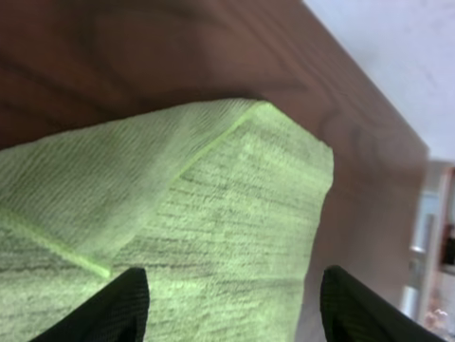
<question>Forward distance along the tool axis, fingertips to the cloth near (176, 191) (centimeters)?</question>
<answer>roughly 9.4 centimeters</answer>
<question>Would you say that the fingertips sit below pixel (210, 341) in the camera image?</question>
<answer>no</answer>
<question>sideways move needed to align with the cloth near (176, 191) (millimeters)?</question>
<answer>32 millimeters to the left</answer>
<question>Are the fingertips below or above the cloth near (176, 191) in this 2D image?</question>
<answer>below</answer>
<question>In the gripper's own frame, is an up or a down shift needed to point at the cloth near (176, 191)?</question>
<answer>down</answer>
